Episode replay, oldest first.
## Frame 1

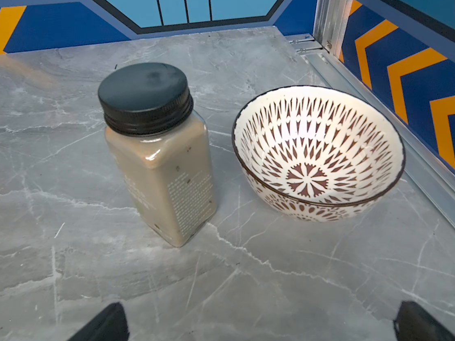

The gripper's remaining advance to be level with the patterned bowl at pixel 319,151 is 148 millimeters.
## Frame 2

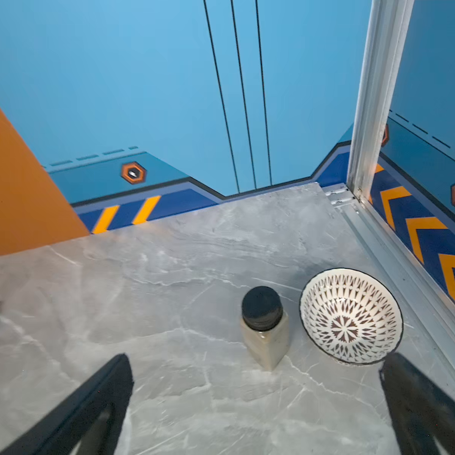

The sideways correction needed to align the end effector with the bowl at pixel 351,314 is 128 millimeters to the right.
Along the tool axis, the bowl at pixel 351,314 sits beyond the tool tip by 185 millimeters.
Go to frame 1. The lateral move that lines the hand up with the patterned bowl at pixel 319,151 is 52 millimeters to the right.
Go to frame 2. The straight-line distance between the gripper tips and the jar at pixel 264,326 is 170 millimeters.
